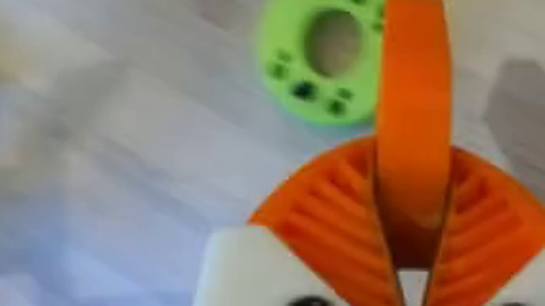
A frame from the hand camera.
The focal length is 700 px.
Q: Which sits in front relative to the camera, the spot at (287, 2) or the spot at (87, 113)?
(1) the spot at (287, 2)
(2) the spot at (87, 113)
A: (1) the spot at (287, 2)
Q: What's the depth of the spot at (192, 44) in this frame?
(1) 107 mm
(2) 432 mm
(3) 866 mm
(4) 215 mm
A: (2) 432 mm
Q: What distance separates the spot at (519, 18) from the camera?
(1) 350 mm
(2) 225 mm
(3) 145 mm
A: (1) 350 mm
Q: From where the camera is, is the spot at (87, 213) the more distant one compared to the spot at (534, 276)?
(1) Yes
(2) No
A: (1) Yes
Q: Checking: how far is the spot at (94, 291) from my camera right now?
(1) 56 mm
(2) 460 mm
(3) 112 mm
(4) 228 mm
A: (2) 460 mm
